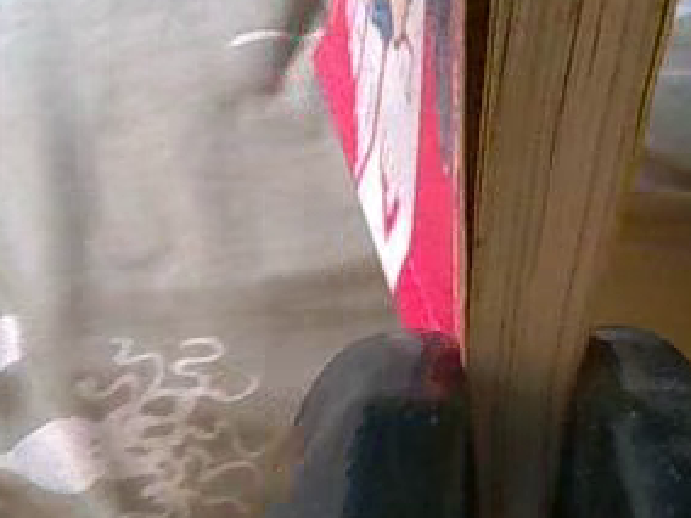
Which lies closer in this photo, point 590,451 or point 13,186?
point 590,451

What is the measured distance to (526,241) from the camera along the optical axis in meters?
0.080

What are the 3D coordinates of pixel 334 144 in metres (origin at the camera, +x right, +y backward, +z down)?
(-0.003, -0.304, -0.035)

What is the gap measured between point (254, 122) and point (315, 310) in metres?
0.064

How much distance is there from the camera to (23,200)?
30.9 cm

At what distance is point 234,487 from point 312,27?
5.79 inches

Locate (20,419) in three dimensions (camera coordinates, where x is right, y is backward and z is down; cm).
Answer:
(-9.2, -28.6, 4.6)

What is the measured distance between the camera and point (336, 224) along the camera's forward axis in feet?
0.964

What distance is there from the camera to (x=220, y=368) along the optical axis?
284 mm

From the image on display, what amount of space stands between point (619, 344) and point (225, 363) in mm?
208

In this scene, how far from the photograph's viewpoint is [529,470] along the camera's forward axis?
0.090 meters

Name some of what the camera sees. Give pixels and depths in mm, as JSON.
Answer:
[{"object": "book", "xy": [555, 91], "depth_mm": 75}]

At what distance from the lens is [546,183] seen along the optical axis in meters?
0.077

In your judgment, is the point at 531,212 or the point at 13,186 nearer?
the point at 531,212

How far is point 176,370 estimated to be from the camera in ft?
0.936

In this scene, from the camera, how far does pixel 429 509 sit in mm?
65

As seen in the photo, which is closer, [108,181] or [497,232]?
[497,232]

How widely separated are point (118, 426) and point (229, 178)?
0.080 m
